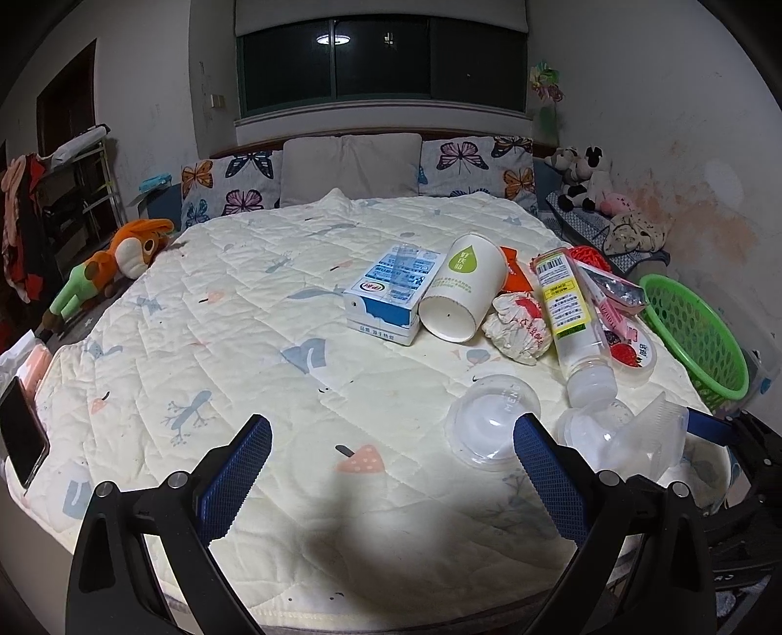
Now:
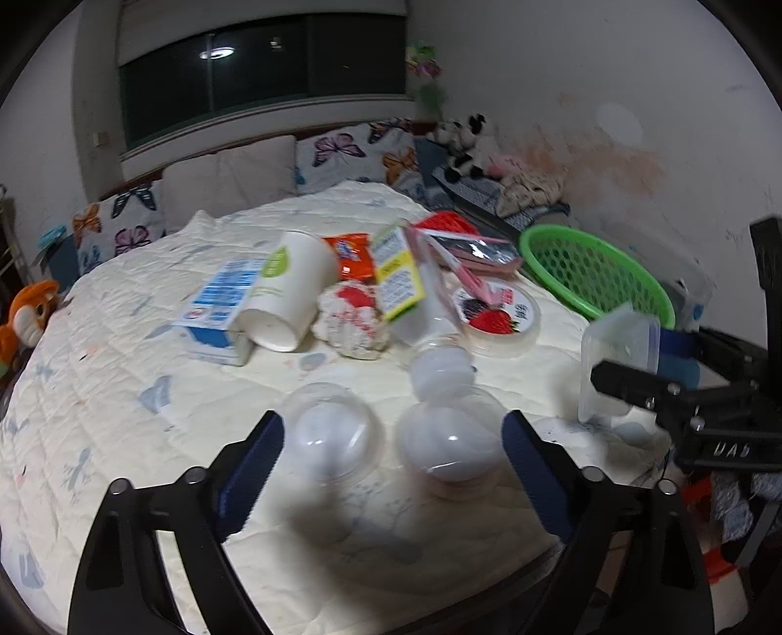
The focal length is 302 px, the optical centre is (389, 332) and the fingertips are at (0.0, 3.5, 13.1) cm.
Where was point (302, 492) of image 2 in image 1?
[468, 468]
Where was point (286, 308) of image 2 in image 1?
[472, 303]
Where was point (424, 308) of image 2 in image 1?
[587, 331]
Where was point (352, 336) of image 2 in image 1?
[524, 342]
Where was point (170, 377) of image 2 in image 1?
[324, 341]
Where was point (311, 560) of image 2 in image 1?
[465, 531]
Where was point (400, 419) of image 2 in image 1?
[559, 420]
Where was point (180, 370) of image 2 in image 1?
[336, 336]
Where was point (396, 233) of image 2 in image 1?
[561, 259]
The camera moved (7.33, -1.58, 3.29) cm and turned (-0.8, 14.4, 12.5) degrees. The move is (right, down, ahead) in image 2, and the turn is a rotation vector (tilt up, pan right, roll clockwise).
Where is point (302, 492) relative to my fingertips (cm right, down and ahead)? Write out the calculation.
Same point in image 1: (468, 468)
Lens distortion: too large to triangulate
Estimated depth ≈ 15.2 cm
Right of the camera ≈ -5.0 cm
Down from the camera ≈ 9.3 cm
Offset = (right, down, depth) - fingertips = (-5.0, 9.3, 15.2) - (0.0, 3.5, 13.1) = (-5.0, 5.8, 2.1) cm
Between the fingers? no
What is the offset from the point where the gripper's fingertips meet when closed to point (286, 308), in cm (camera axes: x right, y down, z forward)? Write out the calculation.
Same point in image 1: (472, 303)
Lens distortion: too large to triangulate
Estimated depth ≈ 20.5 cm
Right of the camera ≈ -7.4 cm
Down from the camera ≈ -1.7 cm
Offset = (right, down, depth) - fingertips = (-7.4, -1.7, 20.5) - (0.0, 3.5, 13.1) = (-7.4, -5.2, 7.4) cm
Between the fingers? no
